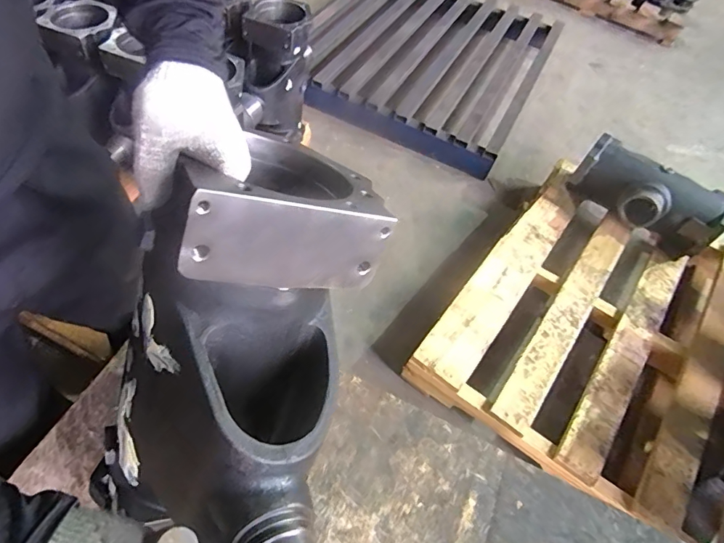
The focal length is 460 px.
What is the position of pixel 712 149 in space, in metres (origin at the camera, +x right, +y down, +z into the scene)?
(1.380, -0.486, 1.996)

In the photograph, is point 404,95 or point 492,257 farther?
point 404,95

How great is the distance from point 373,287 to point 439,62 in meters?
1.15

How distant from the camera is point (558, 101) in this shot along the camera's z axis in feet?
6.81

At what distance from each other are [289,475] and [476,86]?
1949 millimetres

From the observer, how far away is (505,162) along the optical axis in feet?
6.54

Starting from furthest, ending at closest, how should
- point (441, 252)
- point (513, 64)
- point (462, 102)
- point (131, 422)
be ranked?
1. point (513, 64)
2. point (462, 102)
3. point (441, 252)
4. point (131, 422)

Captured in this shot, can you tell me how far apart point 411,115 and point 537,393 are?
1.14 meters

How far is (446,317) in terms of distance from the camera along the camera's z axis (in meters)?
1.28

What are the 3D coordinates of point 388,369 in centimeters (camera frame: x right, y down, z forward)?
(6.8, 27.1, 129.0)

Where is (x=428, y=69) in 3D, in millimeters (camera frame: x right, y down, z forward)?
(275, -867, 2025)

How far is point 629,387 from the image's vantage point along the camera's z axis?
1.21m

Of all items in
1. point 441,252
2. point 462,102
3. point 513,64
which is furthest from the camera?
point 513,64

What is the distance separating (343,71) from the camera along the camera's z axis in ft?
6.49

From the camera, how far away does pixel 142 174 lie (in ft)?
0.97

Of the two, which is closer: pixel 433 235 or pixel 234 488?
pixel 234 488

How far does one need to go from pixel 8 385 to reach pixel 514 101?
1.93m

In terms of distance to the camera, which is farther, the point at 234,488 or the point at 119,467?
the point at 119,467

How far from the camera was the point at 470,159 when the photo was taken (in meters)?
1.75

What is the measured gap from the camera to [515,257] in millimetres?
1422

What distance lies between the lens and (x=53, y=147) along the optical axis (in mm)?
455

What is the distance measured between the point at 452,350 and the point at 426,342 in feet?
0.22

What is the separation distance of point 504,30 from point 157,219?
251.0cm
